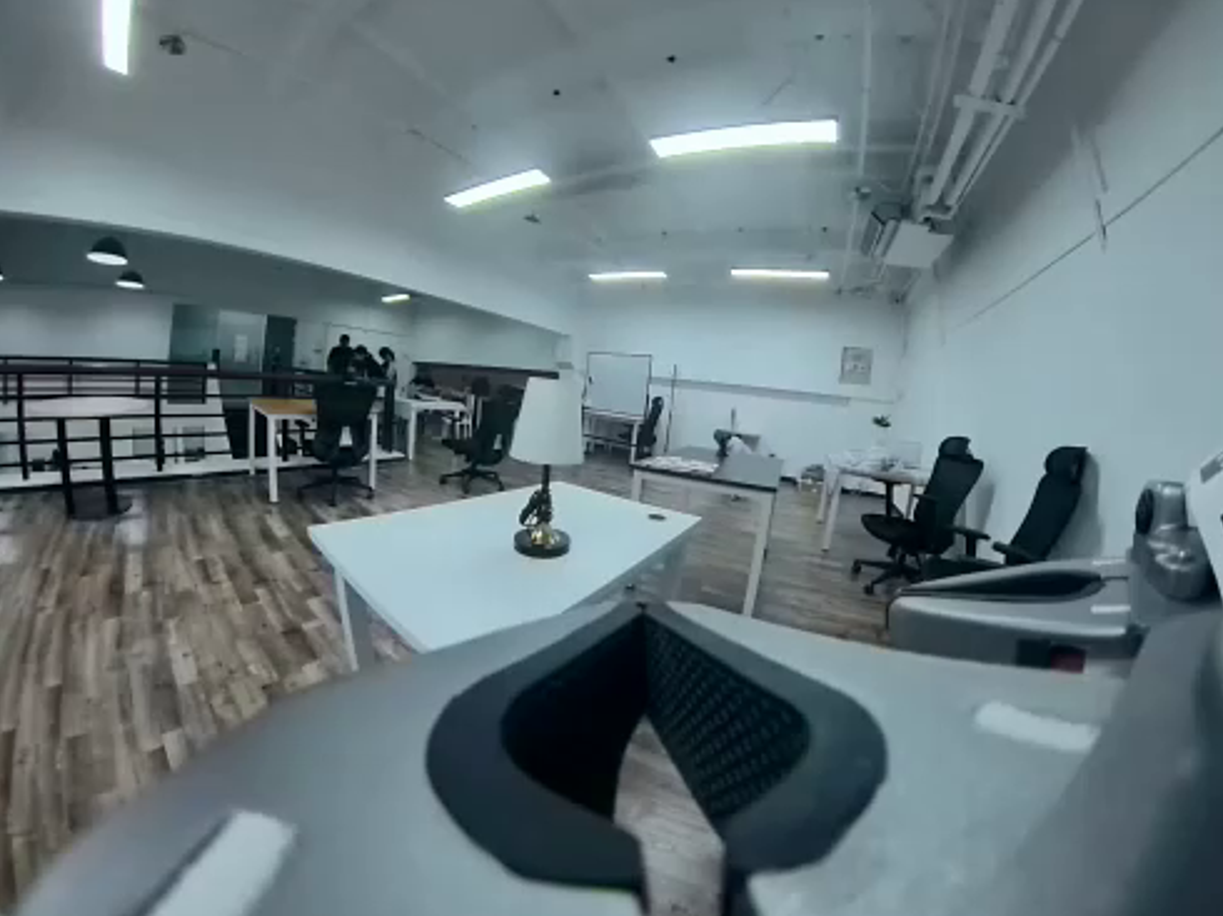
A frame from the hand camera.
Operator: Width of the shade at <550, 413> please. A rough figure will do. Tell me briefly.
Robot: 0.13 meters
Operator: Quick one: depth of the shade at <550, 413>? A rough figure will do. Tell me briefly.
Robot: 0.75 meters, roughly.
